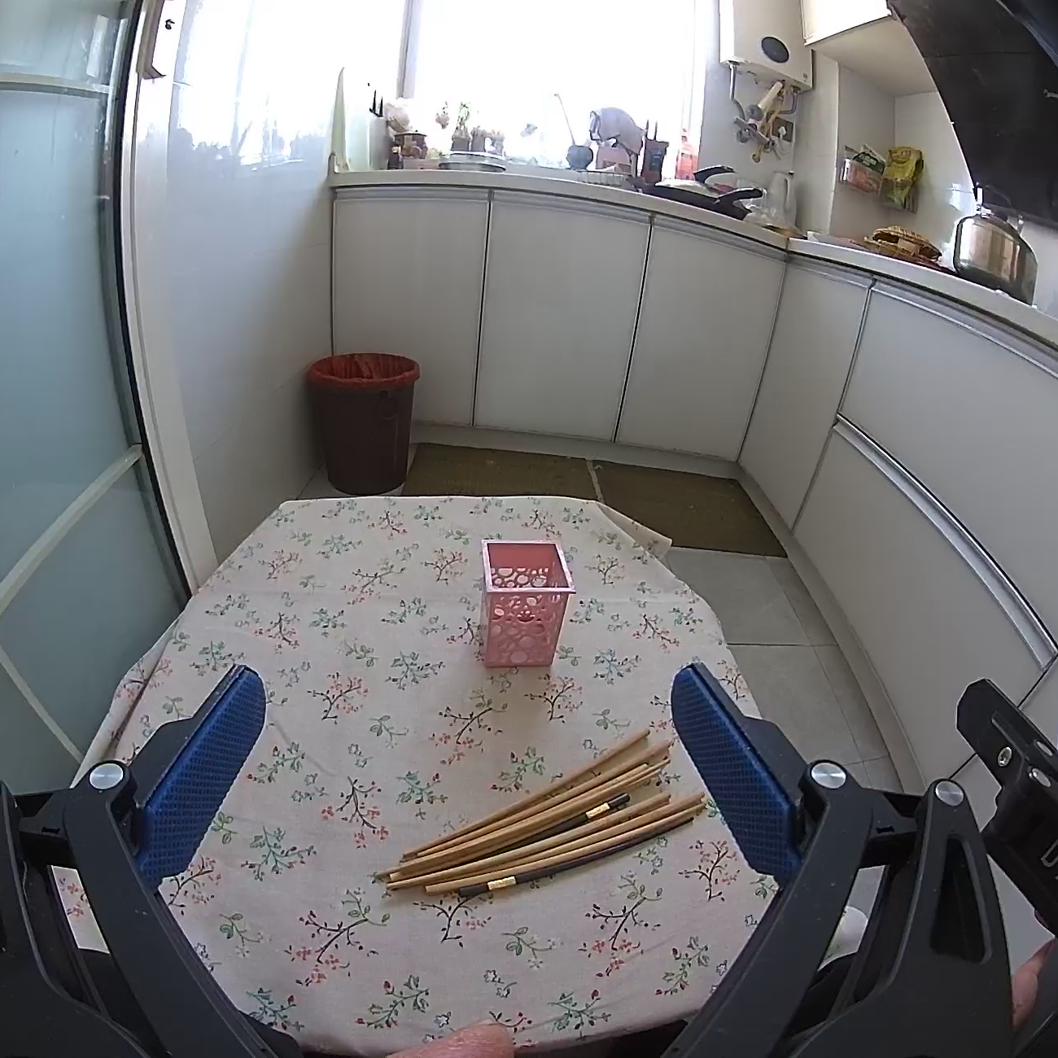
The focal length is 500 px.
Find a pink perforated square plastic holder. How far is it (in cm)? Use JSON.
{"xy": [526, 600], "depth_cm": 42.9}
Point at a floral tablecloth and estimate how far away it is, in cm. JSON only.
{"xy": [325, 651], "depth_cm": 47.6}
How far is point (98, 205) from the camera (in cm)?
27.6
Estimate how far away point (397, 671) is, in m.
0.47
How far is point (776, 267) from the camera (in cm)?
102.1
